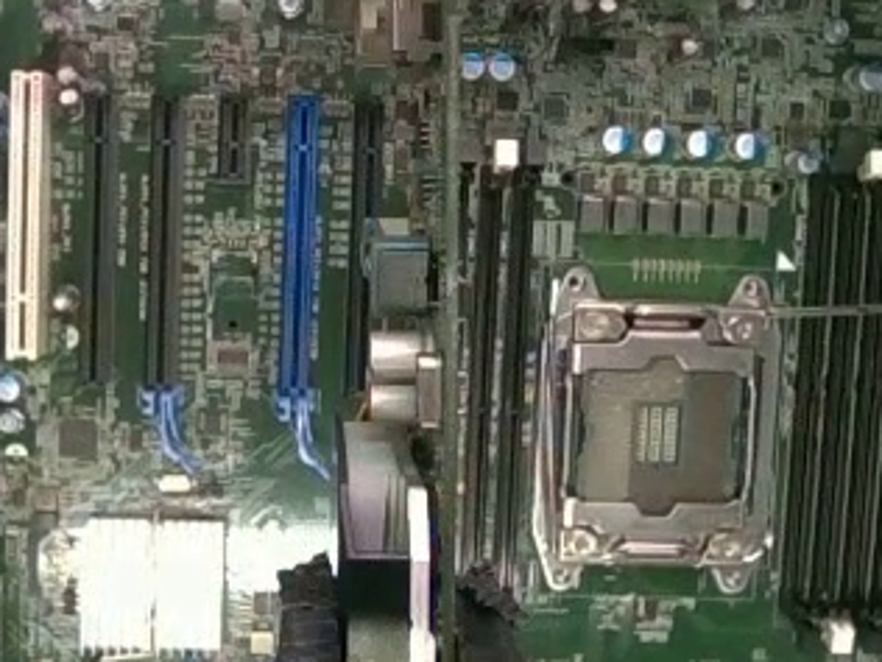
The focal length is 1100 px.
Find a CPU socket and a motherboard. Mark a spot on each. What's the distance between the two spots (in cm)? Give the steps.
CPU socket: pixel (660, 392), depth ≈ 34.5 cm
Motherboard: pixel (623, 196), depth ≈ 34.0 cm
Difference in the image plane ≈ 6.2 cm
Depth difference = 34.5 - 34.0 = 0.5 cm
Distance = sqrt(difference in the image plane^2 + depth difference^2) = sqrt(6.2^2 + 0.5^2) = 6.2 cm
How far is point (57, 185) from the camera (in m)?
0.336
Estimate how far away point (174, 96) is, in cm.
33.7
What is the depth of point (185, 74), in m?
0.337
